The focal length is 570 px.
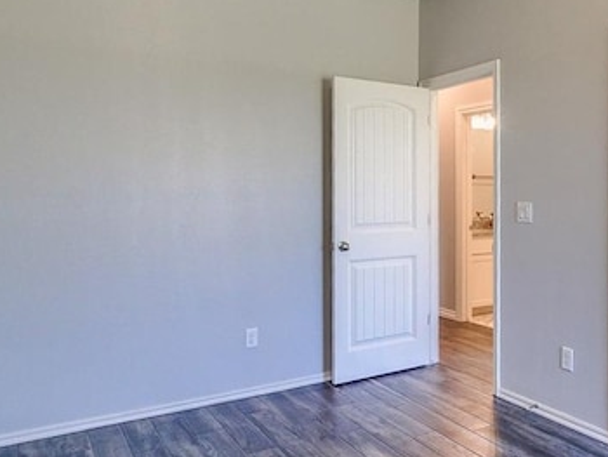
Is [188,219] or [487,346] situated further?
[487,346]

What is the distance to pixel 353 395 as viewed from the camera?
362cm

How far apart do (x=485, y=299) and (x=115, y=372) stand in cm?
387

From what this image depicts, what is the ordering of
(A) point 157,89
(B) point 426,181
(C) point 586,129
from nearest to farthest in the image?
(C) point 586,129 → (A) point 157,89 → (B) point 426,181

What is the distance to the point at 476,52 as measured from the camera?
11.5 feet

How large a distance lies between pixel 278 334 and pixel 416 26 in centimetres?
243

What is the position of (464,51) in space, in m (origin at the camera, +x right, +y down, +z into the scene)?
(1.08, -1.19, 3.63)

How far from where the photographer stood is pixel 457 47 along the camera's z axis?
3.70m

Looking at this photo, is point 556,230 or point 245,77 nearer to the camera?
point 556,230

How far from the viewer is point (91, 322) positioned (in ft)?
10.7

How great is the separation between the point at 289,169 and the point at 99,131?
3.69ft

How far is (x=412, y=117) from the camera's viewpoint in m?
3.95

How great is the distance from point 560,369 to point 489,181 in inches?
134

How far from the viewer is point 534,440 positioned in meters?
2.84

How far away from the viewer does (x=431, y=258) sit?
4.09m

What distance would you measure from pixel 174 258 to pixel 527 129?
2176 millimetres

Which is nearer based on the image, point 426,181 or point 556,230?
point 556,230

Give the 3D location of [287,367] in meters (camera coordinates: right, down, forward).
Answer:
(-0.09, 0.90, 3.79)

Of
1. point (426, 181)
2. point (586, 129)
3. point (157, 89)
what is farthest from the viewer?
point (426, 181)

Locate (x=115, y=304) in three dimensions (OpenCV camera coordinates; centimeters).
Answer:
(-101, 41, 331)

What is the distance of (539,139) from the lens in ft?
10.0

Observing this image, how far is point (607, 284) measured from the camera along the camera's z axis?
271cm

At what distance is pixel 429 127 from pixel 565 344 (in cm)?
181
